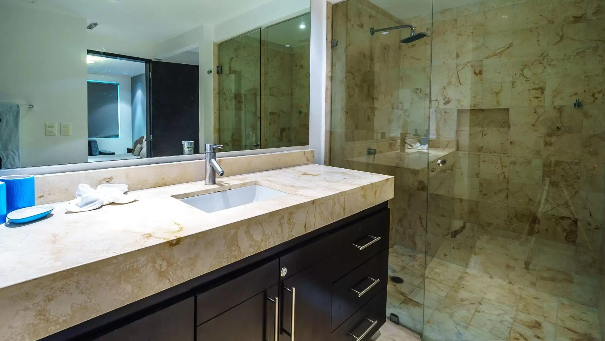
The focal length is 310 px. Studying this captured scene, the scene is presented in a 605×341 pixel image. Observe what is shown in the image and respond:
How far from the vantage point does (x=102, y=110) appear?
3.82 feet

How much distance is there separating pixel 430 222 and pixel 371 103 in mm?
1111

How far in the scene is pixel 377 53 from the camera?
2377mm

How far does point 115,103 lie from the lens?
1.20 meters

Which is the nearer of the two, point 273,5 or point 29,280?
point 29,280

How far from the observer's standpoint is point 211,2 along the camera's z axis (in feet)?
4.87

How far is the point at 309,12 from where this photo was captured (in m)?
2.09

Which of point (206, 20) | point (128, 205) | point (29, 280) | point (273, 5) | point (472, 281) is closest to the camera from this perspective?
point (29, 280)

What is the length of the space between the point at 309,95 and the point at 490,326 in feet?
6.09

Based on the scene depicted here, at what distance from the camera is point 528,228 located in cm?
229

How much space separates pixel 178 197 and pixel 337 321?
832 mm

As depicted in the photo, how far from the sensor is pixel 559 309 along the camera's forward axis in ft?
6.61

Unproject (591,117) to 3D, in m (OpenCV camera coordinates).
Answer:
(1.82, -0.33, 1.97)

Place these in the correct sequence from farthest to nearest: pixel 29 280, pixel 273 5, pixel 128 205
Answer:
pixel 273 5, pixel 128 205, pixel 29 280

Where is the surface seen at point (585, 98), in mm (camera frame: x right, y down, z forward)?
(1801, -458, 1991)

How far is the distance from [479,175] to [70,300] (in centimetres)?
269

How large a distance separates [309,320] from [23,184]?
3.32 ft

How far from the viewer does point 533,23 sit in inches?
85.8

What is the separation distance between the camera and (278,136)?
1980 millimetres

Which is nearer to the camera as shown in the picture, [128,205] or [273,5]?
[128,205]

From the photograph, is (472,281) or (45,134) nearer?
(45,134)

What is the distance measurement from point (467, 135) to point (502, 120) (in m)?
0.26

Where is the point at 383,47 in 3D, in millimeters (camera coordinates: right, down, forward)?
(619, -937, 2379)
